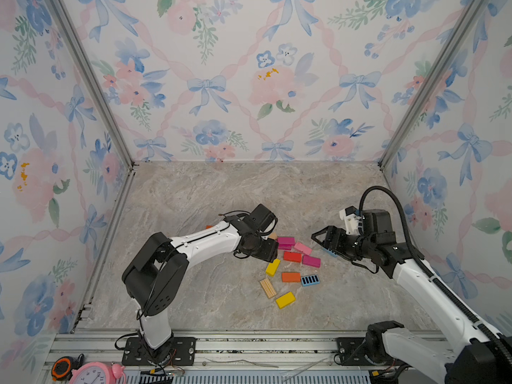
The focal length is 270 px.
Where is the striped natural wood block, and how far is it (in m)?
(269, 289), 0.861 m
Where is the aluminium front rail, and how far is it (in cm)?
(307, 355), 76.8 cm
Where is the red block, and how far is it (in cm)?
(290, 256), 94.6 cm
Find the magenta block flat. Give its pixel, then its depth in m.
(307, 259), 0.935 m
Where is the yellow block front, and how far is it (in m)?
(289, 298), 0.852 m
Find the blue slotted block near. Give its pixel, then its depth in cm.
(313, 279), 88.2 cm
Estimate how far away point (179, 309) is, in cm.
83.5
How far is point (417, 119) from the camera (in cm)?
104.2
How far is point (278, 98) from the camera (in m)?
1.028
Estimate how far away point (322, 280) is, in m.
0.894
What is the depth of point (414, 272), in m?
0.535
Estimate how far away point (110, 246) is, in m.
0.994
